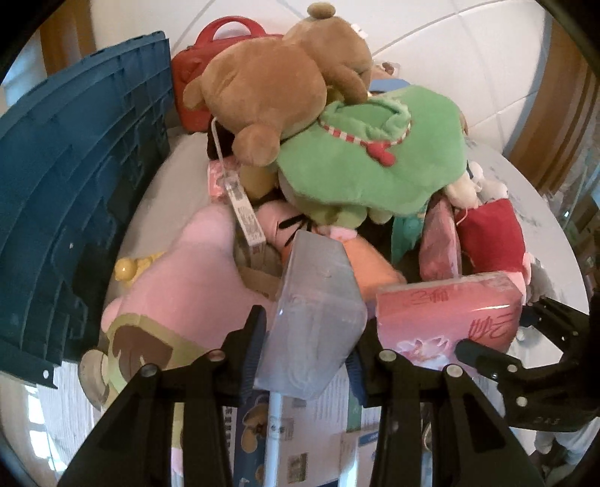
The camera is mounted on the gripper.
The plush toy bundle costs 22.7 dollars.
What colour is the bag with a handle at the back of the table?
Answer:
The bag is red.
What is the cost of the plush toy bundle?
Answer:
22.7 dollars
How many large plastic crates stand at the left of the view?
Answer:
One crate
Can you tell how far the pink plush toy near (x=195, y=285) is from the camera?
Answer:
0.163 metres.
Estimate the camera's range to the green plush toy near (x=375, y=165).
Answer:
0.179 metres.
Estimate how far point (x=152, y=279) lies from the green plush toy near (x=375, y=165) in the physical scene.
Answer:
0.210 metres.
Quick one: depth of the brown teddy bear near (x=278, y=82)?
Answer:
0.149 metres.
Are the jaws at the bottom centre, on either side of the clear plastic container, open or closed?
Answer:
Open
